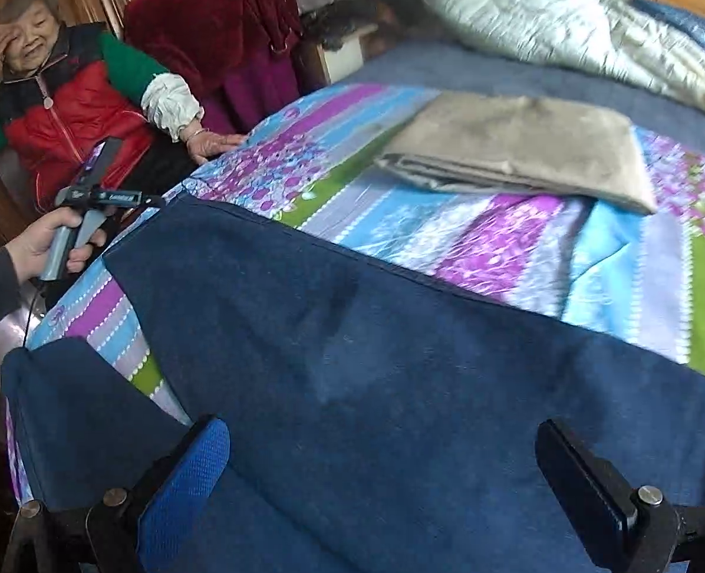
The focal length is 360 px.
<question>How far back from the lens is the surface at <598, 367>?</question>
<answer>Roughly 22.0 cm.</answer>
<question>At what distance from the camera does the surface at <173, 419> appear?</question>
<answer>Somewhere near 27.3 cm.</answer>
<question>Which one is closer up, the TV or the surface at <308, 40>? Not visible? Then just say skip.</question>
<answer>skip</answer>
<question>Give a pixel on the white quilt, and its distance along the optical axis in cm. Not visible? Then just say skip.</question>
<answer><592, 33>, 55.8 cm</answer>
